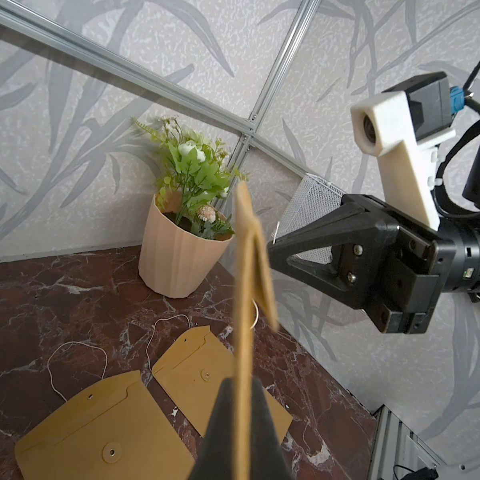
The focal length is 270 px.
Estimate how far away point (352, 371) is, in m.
0.75
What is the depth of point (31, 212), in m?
0.53
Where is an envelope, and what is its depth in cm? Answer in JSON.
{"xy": [108, 435], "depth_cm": 36.9}
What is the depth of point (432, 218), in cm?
17.5
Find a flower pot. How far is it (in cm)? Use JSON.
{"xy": [177, 257], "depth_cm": 56.9}
